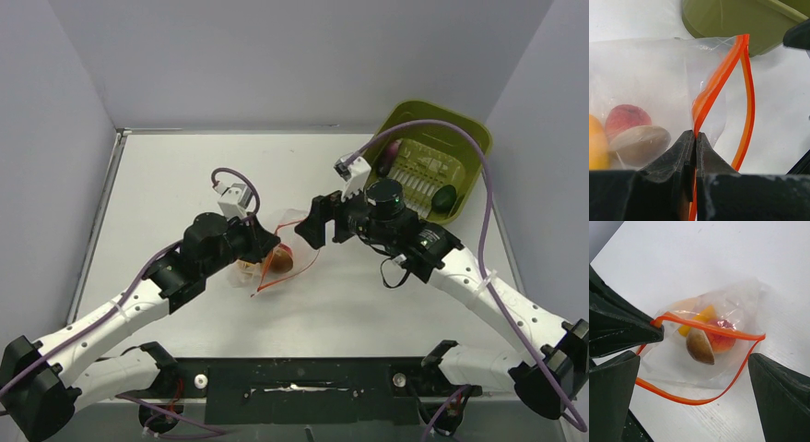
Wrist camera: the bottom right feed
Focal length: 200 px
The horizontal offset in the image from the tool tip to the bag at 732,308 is 7.9 cm to the right.
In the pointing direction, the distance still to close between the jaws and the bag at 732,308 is 22.3 cm.
